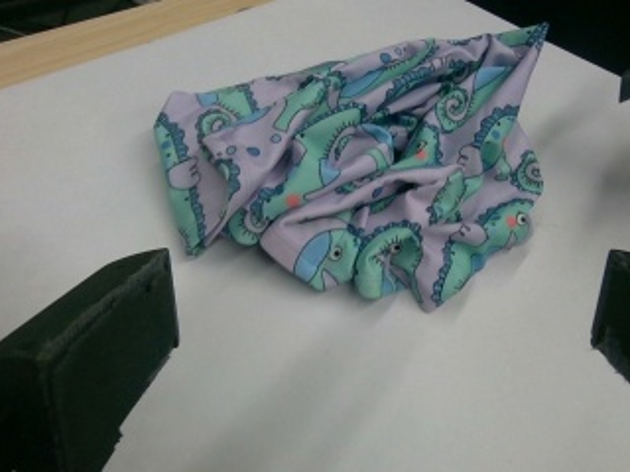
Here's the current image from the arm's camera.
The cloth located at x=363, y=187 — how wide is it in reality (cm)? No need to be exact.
Best guess: 16 cm.
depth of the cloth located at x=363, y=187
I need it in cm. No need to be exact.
25 cm.
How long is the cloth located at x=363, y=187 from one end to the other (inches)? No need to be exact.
around 10 in
